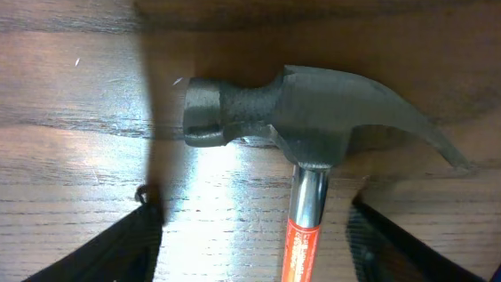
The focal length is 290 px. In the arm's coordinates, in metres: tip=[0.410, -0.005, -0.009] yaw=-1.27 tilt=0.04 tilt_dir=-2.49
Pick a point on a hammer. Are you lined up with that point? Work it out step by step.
Hammer: pixel (308, 117)
Spot straight below the gripper: (251, 219)
Gap right in the picture ≈ 0.012 m
Gap up in the picture ≈ 0.045 m
Picture right, in the arm's axes = (cos(yaw), sin(yaw)) = (cos(-1.27), sin(-1.27)) = (0.296, -0.955)
Picture up, in the arm's axes = (-sin(yaw), cos(yaw)) = (0.955, 0.296)
Move = gap right × picture right + gap up × picture up = 0.012 × (0.296, -0.955) + 0.045 × (0.955, 0.296) = (0.047, 0.002) m
Target = tip + move = (0.410, -0.005) + (0.047, 0.002) = (0.457, -0.003) m
Length of the move = √(0.047² + 0.002²) = 0.047 m
Lined up (within 0.02 m)? 0.047 ≥ 0.02, so no
